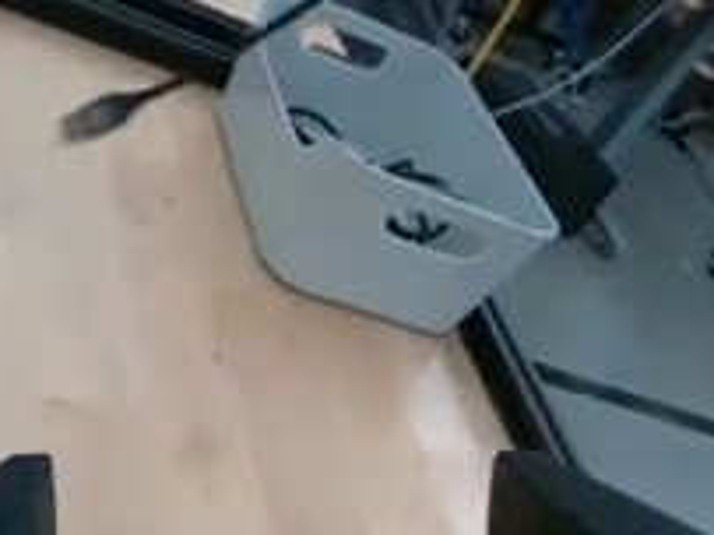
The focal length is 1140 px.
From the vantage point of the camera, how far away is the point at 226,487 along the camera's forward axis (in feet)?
1.43

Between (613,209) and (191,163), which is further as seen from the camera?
(613,209)

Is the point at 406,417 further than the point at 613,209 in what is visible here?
No

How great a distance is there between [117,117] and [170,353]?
183 mm

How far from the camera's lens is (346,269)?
22.26 inches

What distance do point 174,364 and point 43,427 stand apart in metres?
0.08

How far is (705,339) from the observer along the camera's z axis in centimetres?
332.7

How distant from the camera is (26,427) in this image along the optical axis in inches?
15.61

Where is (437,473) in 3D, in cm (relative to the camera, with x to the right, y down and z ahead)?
(3.4, 9.3, 52.3)

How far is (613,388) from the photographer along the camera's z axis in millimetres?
2781

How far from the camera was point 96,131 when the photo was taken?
0.58m

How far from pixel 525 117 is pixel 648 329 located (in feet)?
2.19

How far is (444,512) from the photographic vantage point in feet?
1.66

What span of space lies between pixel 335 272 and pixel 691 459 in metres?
2.33

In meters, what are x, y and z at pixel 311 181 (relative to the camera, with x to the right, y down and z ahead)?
(-0.024, -0.041, 0.552)

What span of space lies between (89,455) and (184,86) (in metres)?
0.34

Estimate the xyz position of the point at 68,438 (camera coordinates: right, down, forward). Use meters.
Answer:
(-0.105, 0.062, 0.404)

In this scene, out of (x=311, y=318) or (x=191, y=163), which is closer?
(x=311, y=318)

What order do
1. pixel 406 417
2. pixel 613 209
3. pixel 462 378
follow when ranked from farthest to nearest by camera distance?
pixel 613 209 > pixel 462 378 > pixel 406 417

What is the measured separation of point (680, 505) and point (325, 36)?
2015 mm

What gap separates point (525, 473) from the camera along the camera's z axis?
102mm

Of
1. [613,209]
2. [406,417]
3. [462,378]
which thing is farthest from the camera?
[613,209]

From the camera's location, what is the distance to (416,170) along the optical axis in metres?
0.69
